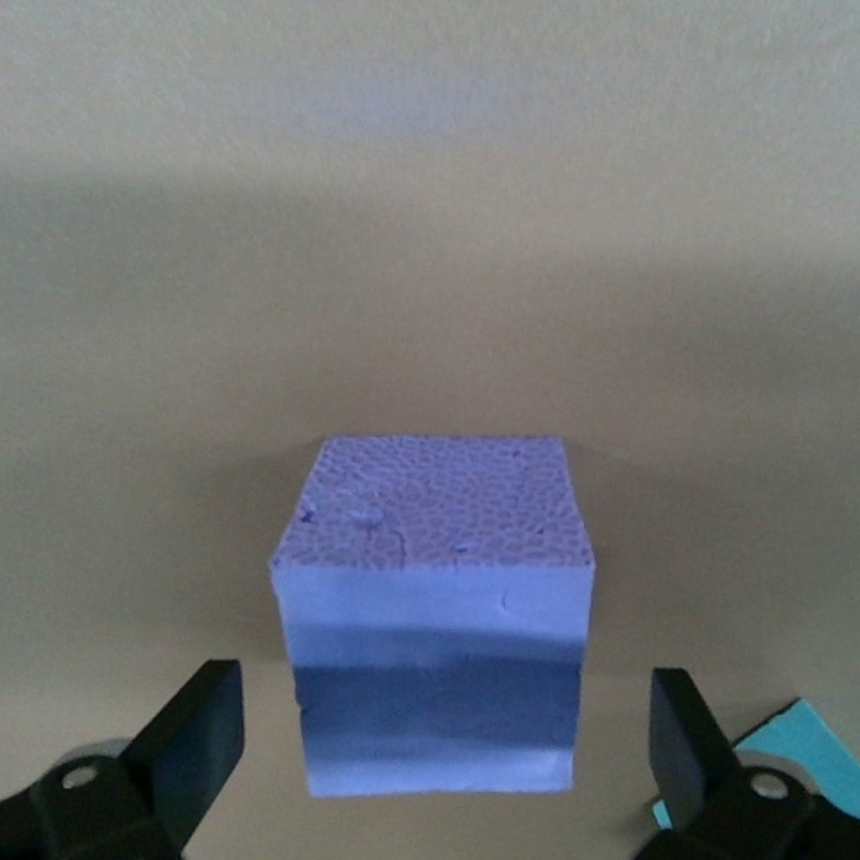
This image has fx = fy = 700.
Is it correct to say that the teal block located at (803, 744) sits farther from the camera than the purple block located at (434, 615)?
yes
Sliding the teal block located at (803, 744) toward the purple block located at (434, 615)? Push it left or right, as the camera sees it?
left
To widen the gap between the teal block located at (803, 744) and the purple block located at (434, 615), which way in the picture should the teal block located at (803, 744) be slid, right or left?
right
